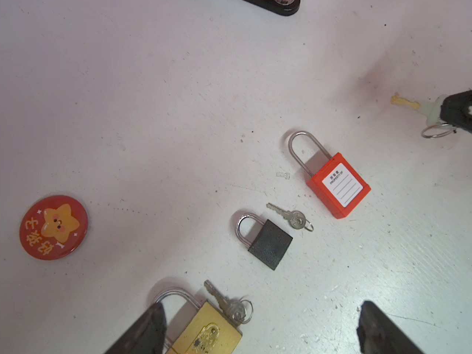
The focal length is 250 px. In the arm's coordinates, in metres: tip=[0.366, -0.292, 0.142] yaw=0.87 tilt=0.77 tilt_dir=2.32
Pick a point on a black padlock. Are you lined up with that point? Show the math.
Black padlock: at (268, 243)
Going straight down, the gripper lands at: (242, 284)
Gap right in the image: about 0.021 m
Gap up in the image: about 0.034 m
Image right, in the arm's axes = (cos(yaw), sin(yaw)) = (cos(0.87), sin(0.87)) = (0.645, 0.764)
Image up, in the arm's axes = (-sin(yaw), cos(yaw)) = (-0.764, 0.645)
Move = gap right * image right + gap up * image up = 0.021 * (0.645, 0.764) + 0.034 * (-0.764, 0.645) = (-0.012, 0.038) m
Target = tip + move = (0.366, -0.292) + (-0.012, 0.038) = (0.354, -0.254) m
Distance to move = sqrt((-0.012)^2 + 0.038^2) = 0.040 m
Lined up (within 0.02 m)? 0.040 >= 0.02, so no
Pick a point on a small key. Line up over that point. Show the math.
Small key: at (228, 303)
Going straight down, the gripper lands at: (242, 284)
Gap right in the image: about -0.012 m
Gap up in the image: about -0.013 m
Image right, in the arm's axes = (cos(yaw), sin(yaw)) = (cos(0.87), sin(0.87)) = (0.645, 0.764)
Image up, in the arm's axes = (-sin(yaw), cos(yaw)) = (-0.764, 0.645)
Move = gap right * image right + gap up * image up = -0.012 * (0.645, 0.764) + (-0.013) * (-0.764, 0.645) = (0.002, -0.018) m
Target = tip + move = (0.366, -0.292) + (0.002, -0.018) = (0.368, -0.310) m
Distance to move = sqrt(0.002^2 + (-0.018)^2) = 0.018 m
Lined up already (within 0.02 m)? 0.018 < 0.02, so yes
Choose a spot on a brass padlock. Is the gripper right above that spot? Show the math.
Brass padlock: at (203, 346)
Going straight down, the gripper lands at: (242, 284)
Gap right in the image: about -0.030 m
Gap up in the image: about -0.039 m
Image right, in the arm's axes = (cos(yaw), sin(yaw)) = (cos(0.87), sin(0.87)) = (0.645, 0.764)
Image up, in the arm's axes = (-sin(yaw), cos(yaw)) = (-0.764, 0.645)
Move = gap right * image right + gap up * image up = -0.030 * (0.645, 0.764) + (-0.039) * (-0.764, 0.645) = (0.010, -0.048) m
Target = tip + move = (0.366, -0.292) + (0.010, -0.048) = (0.376, -0.340) m
Distance to move = sqrt(0.010^2 + (-0.048)^2) = 0.049 m
Lined up (within 0.02 m)? 0.049 >= 0.02, so no
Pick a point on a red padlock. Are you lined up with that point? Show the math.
Red padlock: at (338, 186)
Going straight down, the gripper lands at: (242, 284)
Gap right in the image: about 0.086 m
Gap up in the image: about 0.081 m
Image right, in the arm's axes = (cos(yaw), sin(yaw)) = (cos(0.87), sin(0.87)) = (0.645, 0.764)
Image up, in the arm's axes = (-sin(yaw), cos(yaw)) = (-0.764, 0.645)
Move = gap right * image right + gap up * image up = 0.086 * (0.645, 0.764) + 0.081 * (-0.764, 0.645) = (-0.006, 0.118) m
Target = tip + move = (0.366, -0.292) + (-0.006, 0.118) = (0.360, -0.174) m
Distance to move = sqrt((-0.006)^2 + 0.118^2) = 0.118 m
Lined up (within 0.02 m)? 0.118 >= 0.02, so no
